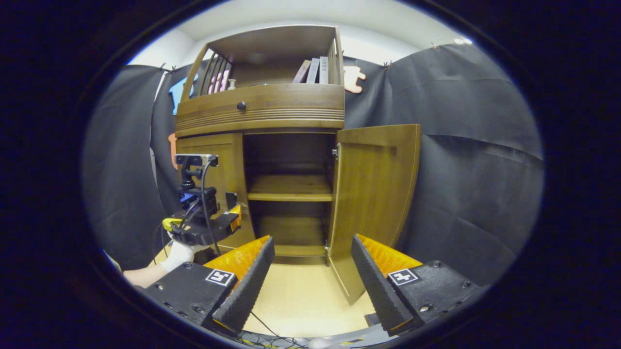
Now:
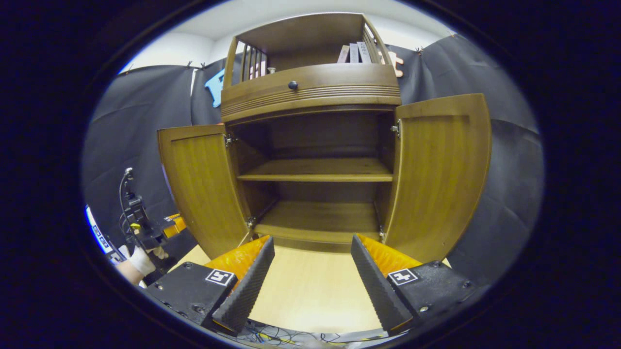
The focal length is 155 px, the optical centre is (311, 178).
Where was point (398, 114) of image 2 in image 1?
[338, 138]
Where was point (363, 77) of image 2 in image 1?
[311, 100]
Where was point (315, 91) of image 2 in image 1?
[262, 113]
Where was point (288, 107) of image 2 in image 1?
[235, 127]
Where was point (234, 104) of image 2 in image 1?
[187, 120]
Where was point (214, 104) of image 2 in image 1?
[173, 112]
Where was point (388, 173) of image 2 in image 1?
[329, 193]
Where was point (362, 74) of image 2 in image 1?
[310, 97]
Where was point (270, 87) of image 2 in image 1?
[222, 106]
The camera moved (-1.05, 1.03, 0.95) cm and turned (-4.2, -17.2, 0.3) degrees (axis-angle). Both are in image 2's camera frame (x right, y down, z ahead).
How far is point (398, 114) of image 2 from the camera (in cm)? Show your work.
In image 1: (338, 138)
Lens distortion: too large to triangulate
Depth by eye ≈ 10.3 cm
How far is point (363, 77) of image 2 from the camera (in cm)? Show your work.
In image 1: (311, 100)
Lens distortion: too large to triangulate
Depth by eye ≈ 10.1 cm
